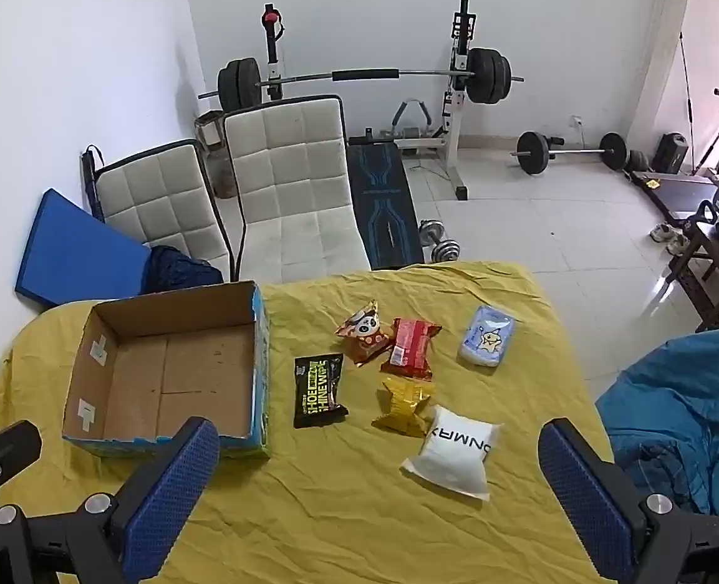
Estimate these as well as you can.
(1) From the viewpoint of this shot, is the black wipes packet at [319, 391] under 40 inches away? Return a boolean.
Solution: True
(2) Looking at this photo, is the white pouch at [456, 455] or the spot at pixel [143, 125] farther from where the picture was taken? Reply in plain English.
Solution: The spot at pixel [143, 125] is deeper.
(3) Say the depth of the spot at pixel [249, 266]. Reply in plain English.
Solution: About 47.0 inches from the camera.
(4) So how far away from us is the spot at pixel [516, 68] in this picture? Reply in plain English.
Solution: About 77.5 inches from the camera.
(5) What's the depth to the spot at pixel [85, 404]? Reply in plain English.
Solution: Looks like 19.8 inches.
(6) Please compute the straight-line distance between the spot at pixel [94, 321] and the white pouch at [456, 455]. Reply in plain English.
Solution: About 25.0 inches apart.
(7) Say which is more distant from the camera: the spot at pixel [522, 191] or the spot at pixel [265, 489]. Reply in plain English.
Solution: The spot at pixel [522, 191] is deeper.
